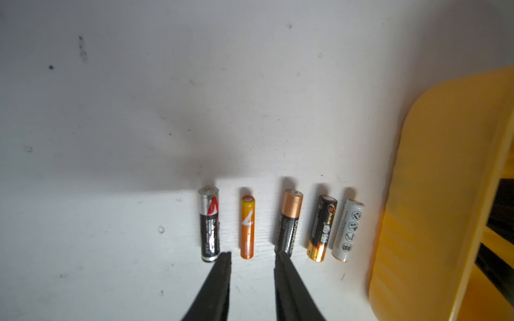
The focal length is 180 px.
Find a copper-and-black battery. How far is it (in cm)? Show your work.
Pixel: (327, 203)
Endpoints: (313, 260), (328, 196)
Size in pixels = sqrt((328 - 313)**2 + (260 - 196)**2) = 66 px
Actual size ~ 5.1 cm
Depth = focal length * actual size / size in pixels = 180 * 5.1 / 66 = 13.9 cm
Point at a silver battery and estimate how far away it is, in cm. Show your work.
Pixel: (352, 211)
Endpoints: (339, 260), (355, 201)
Size in pixels = sqrt((355 - 339)**2 + (260 - 201)**2) = 61 px
Actual size ~ 4.9 cm
Depth = focal length * actual size / size in pixels = 180 * 4.9 / 61 = 14.5 cm
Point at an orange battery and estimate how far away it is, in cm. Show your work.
Pixel: (247, 199)
Endpoints: (247, 259), (248, 195)
Size in pixels = sqrt((248 - 247)**2 + (259 - 195)**2) = 64 px
Actual size ~ 4.5 cm
Depth = focal length * actual size / size in pixels = 180 * 4.5 / 64 = 12.7 cm
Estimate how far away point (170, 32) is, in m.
0.106
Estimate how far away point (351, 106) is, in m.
0.141
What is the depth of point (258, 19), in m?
0.115
